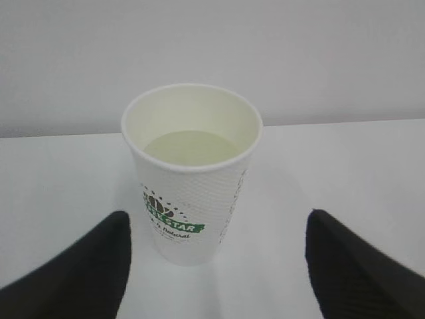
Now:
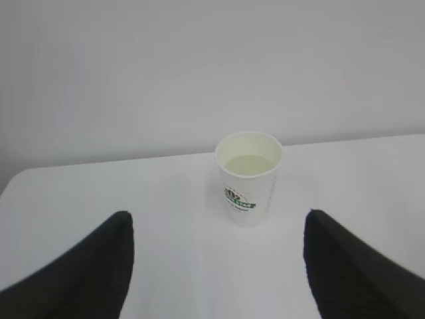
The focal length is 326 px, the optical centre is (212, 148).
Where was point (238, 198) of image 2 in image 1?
[169, 214]
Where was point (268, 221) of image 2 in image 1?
[224, 252]
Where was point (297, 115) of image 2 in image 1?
[268, 83]
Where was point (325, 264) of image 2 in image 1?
on the gripper
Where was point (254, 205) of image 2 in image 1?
[202, 226]
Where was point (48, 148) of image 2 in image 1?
out of view
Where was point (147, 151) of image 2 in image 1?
[26, 130]
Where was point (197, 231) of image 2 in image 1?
hidden
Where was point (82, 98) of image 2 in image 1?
out of view
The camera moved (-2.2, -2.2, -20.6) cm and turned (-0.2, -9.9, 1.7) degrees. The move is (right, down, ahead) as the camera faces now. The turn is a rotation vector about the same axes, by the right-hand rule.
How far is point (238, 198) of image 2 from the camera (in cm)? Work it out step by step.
Match in image 1: (169, 214)
Lens distortion: small
Without the rotation = (169, 214) rotated by (0.2, 9.9, -1.7) degrees = (228, 213)
Parallax in y = 213 - 198 = 15 px
Pixels from centre = 213 - 148 = 65 px
Depth = (focal length * move down - pixels from centre * move ahead) / parallax = (326 * (-2.2) - 65 * (-20.6)) / 15 = (-717.2 - (-1339)) / 15 = 621.8 / 15 = 41.5 cm
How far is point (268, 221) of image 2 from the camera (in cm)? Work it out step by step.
Match in image 1: (224, 252)
Lens distortion: small
Without the rotation = (224, 252) rotated by (0.2, 9.9, -1.7) degrees = (284, 252)
Parallax in y = 252 - 221 = 31 px
Pixels from centre = 252 - 148 = 104 px
Depth = (focal length * move down - pixels from centre * move ahead) / parallax = (326 * (-2.2) - 104 * (-20.6)) / 31 = (-717.2 - (-2142.4)) / 31 = 1425.2 / 31 = 46.0 cm
